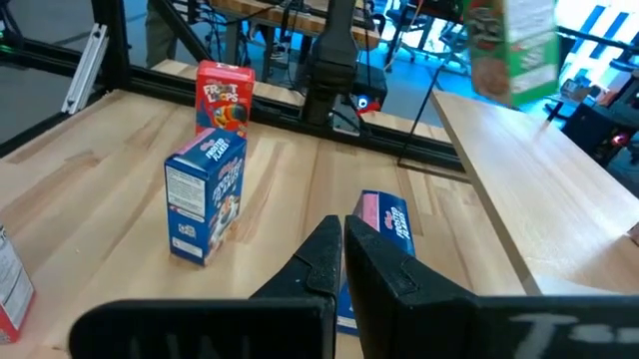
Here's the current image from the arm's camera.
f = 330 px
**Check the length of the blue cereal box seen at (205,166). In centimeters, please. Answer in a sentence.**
Along its longest axis, the blue cereal box seen at (205,166) measures 13.5 cm.

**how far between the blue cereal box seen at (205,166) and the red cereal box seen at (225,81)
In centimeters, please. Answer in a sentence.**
The actual distance between the blue cereal box seen at (205,166) and the red cereal box seen at (225,81) is close to 20.7 cm.

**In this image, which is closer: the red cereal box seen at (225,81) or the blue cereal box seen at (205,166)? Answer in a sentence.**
Of the red cereal box seen at (225,81) and the blue cereal box seen at (205,166), the shallower in depth is the blue cereal box.

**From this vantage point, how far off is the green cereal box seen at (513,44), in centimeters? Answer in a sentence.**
Along the camera's viewing axis, the green cereal box seen at (513,44) is 27.3 cm out.

